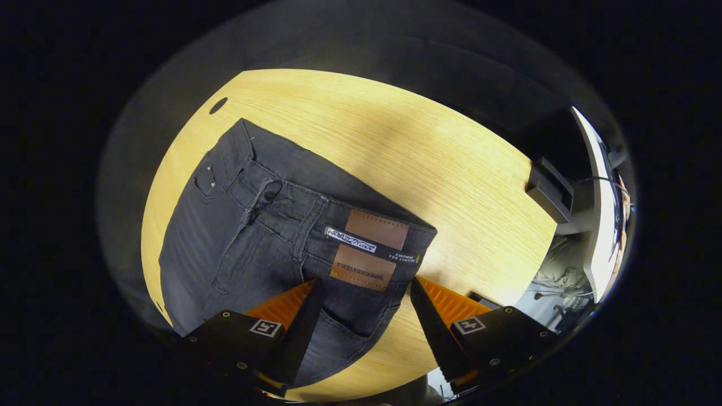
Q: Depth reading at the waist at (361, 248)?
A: Roughly 14.1 centimetres.
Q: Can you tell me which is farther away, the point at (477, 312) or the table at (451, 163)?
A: The table at (451, 163) lies farther out.
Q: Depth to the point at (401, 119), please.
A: I'd say 18.0 centimetres.
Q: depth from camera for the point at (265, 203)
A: 16.4 centimetres.
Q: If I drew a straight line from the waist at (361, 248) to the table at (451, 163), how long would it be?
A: Approximately 12.9 centimetres.
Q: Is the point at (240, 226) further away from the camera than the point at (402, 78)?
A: no
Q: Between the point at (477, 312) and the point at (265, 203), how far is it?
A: I get 20.4 centimetres.
